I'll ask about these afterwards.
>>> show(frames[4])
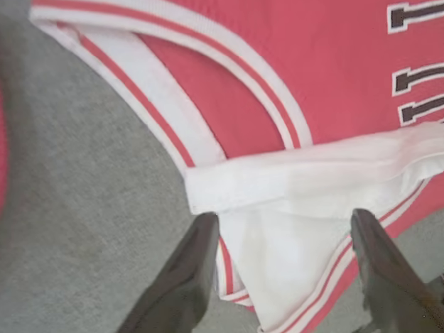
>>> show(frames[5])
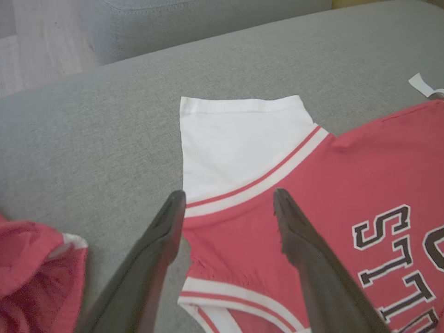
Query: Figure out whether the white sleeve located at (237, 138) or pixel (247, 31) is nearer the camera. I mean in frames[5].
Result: The white sleeve located at (237, 138) is nearer the lens.
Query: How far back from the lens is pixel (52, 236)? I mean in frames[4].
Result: Roughly 16 centimetres from the viewpoint.
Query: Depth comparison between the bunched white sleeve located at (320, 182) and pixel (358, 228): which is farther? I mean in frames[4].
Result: The bunched white sleeve located at (320, 182), by depth.
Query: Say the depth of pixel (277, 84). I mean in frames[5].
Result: Close to 28 centimetres.
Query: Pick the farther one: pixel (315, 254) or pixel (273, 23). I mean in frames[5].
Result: Looks like pixel (273, 23).
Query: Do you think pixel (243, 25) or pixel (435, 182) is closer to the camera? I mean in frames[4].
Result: The nearer one is pixel (243, 25).
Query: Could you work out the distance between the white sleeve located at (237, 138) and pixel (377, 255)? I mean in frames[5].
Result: Straight line: 17 centimetres.
